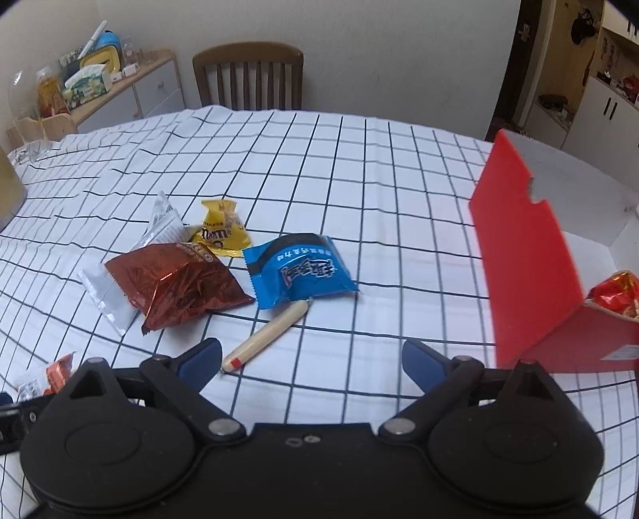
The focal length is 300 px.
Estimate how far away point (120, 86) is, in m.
0.62
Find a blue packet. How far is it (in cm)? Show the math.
Position in the image: (300, 270)
Edge pixels: (250, 277), (341, 259)
Apparent span = √((341 − 250)² + (277 − 259)²) = 93 px
Physical span ≈ 7.1 cm
Distance = focal length × physical span / apparent span = 300 × 7.1 / 93 = 22.9 cm
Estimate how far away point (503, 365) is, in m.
0.19
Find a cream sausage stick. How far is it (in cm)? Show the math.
Position in the image: (266, 337)
Edge pixels: (222, 371), (310, 299)
Apparent span = √((310 − 222)² + (371 − 299)²) = 114 px
Physical span ≈ 8.6 cm
Distance = focal length × physical span / apparent span = 300 × 8.6 / 114 = 22.6 cm
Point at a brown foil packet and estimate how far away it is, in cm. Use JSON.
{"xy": [180, 284], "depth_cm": 18.9}
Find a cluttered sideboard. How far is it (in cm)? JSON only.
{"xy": [100, 84], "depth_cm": 56.2}
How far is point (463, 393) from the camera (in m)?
0.07
